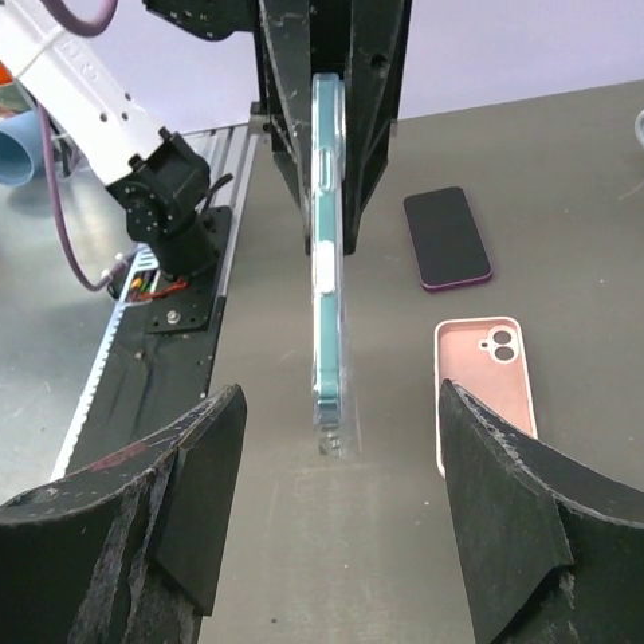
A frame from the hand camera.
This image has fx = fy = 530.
If the gripper moves 60 centimetres in the direction it points, is it still short of the phone at [452, 258], or not? (yes/no)
=> no
lateral delta fingertips to the phone at [452, 258]
Reply in plain English.
=> Roughly 10.4 centimetres right for the phone at [452, 258].
